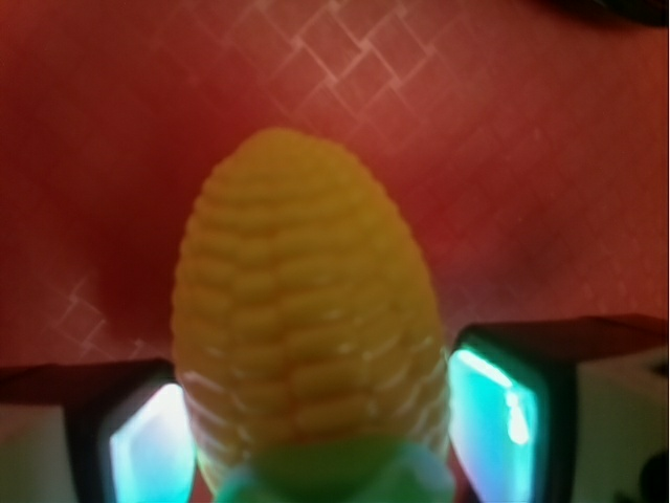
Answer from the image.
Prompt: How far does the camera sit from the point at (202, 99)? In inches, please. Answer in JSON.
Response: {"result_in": 2.3}

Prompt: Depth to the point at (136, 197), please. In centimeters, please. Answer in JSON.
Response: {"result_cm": 6.1}

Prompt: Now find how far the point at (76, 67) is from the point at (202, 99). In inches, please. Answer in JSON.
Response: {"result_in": 0.8}

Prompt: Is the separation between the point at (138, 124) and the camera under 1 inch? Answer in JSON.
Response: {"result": false}

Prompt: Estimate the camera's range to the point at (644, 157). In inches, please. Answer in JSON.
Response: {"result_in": 2.8}

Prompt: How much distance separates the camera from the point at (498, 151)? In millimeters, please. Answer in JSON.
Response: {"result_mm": 66}

